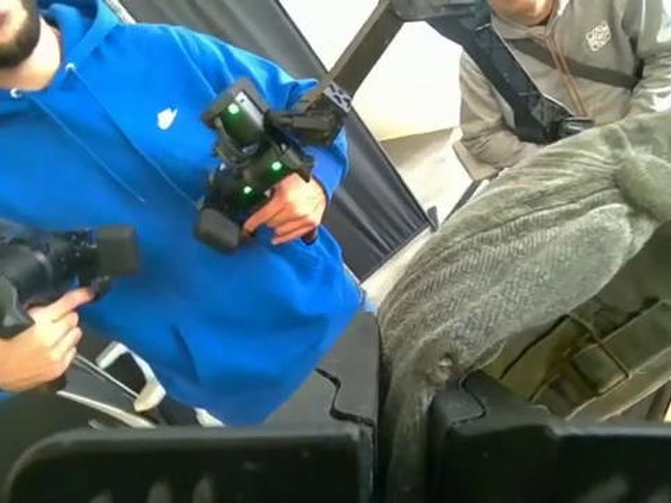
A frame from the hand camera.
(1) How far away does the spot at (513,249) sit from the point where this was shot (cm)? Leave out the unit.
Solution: 8.6
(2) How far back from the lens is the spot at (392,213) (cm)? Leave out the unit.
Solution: 248.1
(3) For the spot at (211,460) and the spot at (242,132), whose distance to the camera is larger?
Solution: spot at (242,132)
